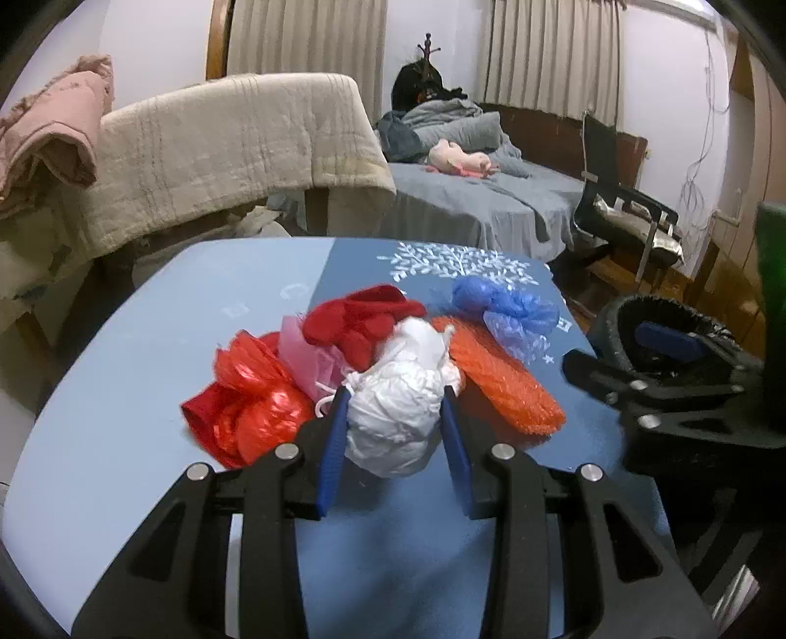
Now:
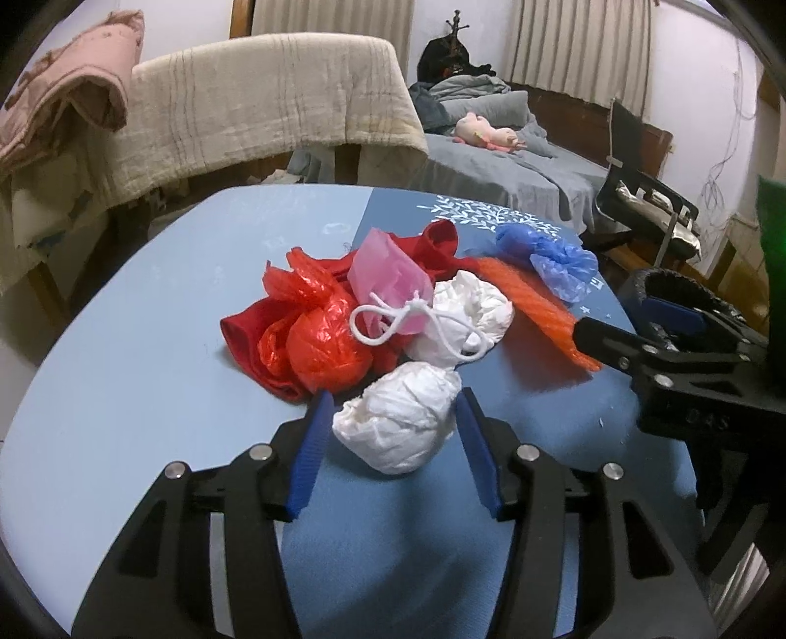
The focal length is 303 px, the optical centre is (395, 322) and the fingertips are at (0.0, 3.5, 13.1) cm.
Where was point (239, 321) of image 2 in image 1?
[196, 405]
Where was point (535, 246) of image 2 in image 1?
[489, 302]
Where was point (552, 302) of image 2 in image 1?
[506, 363]
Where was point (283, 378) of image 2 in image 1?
[237, 460]
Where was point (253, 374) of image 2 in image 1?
[212, 453]
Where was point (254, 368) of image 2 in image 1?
[213, 448]
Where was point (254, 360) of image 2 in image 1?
[212, 441]
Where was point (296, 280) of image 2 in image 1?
[237, 374]
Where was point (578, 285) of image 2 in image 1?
[535, 342]
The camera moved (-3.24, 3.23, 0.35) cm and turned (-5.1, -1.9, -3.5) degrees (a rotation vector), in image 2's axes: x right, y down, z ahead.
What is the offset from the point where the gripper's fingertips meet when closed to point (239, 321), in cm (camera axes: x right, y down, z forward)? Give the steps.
In image 1: (196, 405)
Lens distortion: too large to triangulate
Depth by eye ≈ 16.3 cm
Right of the camera ≈ -9.3 cm
Down from the camera ≈ -0.1 cm
From the fingertips = (right, down, depth) - fingertips = (-9.3, -0.1, 16.3) - (0.0, 3.5, 13.1) = (-9.3, -3.6, 3.2) cm
Between the fingers? no
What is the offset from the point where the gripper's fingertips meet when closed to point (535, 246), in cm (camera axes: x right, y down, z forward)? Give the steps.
In image 1: (489, 302)
Lens distortion: too large to triangulate
Depth by eye ≈ 23.4 cm
Right of the camera ≈ 12.0 cm
Down from the camera ≈ -6.5 cm
From the fingertips = (right, down, depth) - fingertips = (12.0, -6.5, 23.4) - (0.0, 3.5, 13.1) = (12.0, -10.0, 10.3) cm
Between the fingers? no
